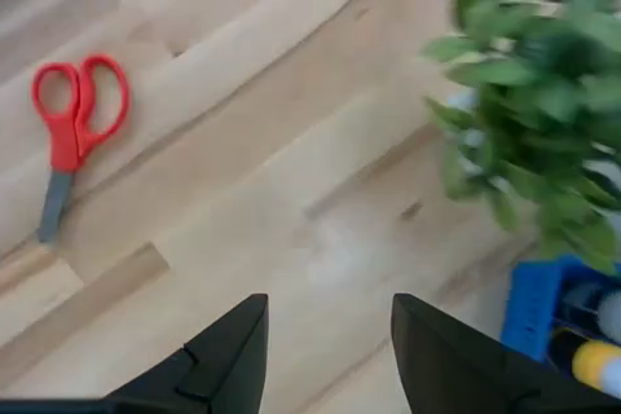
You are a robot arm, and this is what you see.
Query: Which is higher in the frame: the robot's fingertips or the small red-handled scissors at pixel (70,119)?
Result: the small red-handled scissors at pixel (70,119)
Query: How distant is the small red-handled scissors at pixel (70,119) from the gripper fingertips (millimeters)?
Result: 236 millimeters
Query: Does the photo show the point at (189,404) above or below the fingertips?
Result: below
